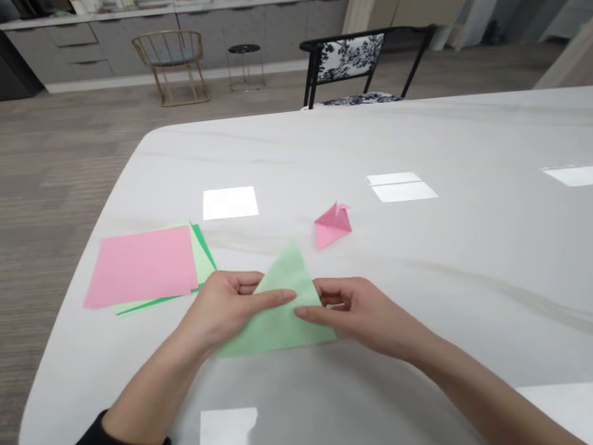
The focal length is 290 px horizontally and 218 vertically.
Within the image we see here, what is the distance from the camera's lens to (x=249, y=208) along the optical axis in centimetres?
51.5

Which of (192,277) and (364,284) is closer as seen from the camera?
(364,284)

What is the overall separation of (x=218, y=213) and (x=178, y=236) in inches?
3.43

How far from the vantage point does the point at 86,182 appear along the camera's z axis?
150.0 centimetres

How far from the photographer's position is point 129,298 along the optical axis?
376 millimetres

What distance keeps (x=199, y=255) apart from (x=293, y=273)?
17.8 cm

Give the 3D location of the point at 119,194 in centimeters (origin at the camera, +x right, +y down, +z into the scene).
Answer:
(-34.1, -7.1, 50.6)

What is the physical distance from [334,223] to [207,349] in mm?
290

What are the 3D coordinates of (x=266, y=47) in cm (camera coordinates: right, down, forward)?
(-29.3, -233.8, 269.8)

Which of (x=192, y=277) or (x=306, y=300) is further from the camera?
(x=192, y=277)

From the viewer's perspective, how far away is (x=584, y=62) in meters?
2.130

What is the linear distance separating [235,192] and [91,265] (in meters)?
0.289

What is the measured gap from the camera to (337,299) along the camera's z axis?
354mm

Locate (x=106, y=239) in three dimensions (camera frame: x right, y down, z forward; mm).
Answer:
(-315, 39, 439)

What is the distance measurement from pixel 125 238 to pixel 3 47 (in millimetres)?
3693

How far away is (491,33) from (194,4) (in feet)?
11.250

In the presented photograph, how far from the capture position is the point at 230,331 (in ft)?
0.907

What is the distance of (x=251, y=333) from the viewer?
32.1cm

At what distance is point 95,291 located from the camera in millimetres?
378

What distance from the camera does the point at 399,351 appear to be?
0.281m
